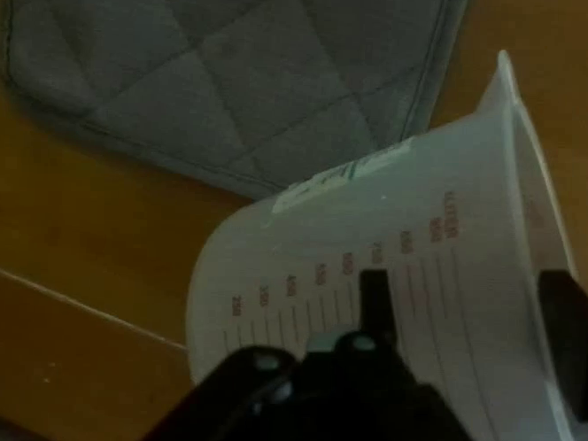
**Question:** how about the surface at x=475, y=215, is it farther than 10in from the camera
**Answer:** Nope

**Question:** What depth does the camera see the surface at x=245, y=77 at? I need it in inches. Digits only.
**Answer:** 11.4

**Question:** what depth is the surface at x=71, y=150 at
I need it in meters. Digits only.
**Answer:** 0.330

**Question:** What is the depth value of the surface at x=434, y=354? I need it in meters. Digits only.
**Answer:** 0.162

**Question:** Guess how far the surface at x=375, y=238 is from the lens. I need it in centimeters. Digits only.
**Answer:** 17.3

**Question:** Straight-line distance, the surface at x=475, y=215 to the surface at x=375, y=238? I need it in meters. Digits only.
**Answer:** 0.028

